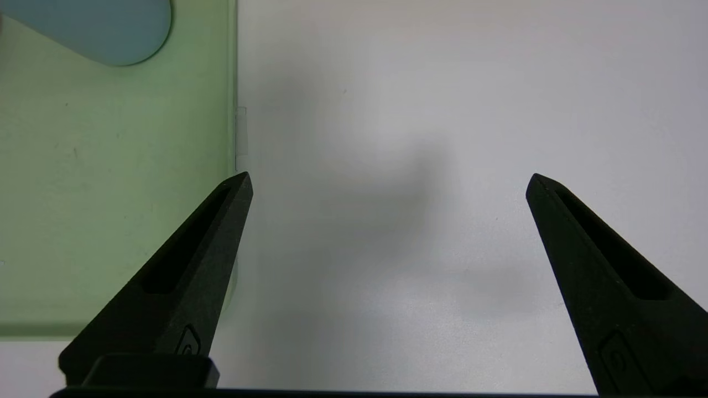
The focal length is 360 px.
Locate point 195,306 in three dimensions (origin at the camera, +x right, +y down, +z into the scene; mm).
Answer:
(-35, 23, 77)

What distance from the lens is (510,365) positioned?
205 millimetres

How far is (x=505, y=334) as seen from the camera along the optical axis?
20.6 cm

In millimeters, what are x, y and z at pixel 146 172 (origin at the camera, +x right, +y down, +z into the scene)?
(-132, -18, 225)

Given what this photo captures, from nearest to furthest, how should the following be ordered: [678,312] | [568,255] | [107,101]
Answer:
[678,312] < [568,255] < [107,101]

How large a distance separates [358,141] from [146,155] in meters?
0.13

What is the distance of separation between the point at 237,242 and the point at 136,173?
0.16 m

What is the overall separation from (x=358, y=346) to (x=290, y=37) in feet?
0.64

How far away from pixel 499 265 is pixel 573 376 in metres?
0.07

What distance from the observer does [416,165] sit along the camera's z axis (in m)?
0.22

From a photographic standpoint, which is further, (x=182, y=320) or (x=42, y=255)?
(x=42, y=255)

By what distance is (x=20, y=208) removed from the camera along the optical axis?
0.23m

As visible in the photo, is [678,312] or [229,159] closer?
[678,312]

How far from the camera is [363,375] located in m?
0.21

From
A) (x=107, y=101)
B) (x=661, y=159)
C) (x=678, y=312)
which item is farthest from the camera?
(x=107, y=101)

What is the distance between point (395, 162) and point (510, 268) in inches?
3.62

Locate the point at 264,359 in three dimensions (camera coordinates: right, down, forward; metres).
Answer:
(-0.055, 0.094, 0.213)

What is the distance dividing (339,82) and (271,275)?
0.414 feet

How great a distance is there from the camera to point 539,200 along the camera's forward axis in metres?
0.11

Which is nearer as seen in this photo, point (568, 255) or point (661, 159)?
point (568, 255)

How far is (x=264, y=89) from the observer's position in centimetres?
22.7

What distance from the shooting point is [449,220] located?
21.3 cm

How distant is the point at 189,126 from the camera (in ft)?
0.74
